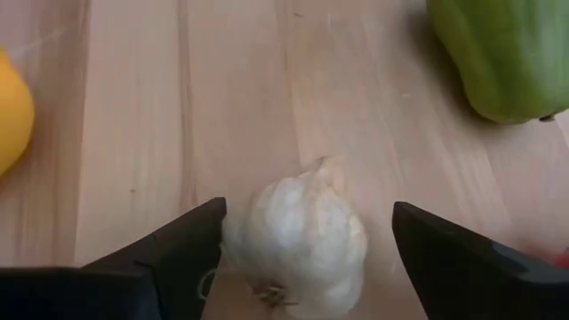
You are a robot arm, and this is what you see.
When the surface at <363, 105> and the white garlic bulb located at <302, 236> are compared by camera distance, the farther is the surface at <363, 105>.
When the surface at <231, 23> and the surface at <464, 224> are compared by camera distance, the farther is the surface at <231, 23>.
When the surface at <393, 79> and the surface at <369, 222> are compared by camera distance, the farther is the surface at <393, 79>.
From where the picture was taken, the surface at <477, 131> is about 0.143 m away.
The range from the camera to the surface at <222, 137> is 0.128 m.
Straight-line distance, the surface at <222, 137> to the white garlic bulb located at <302, 236>: 0.061 m.
Straight-line distance, the surface at <477, 131> to the surface at <369, 222>: 0.076 m.
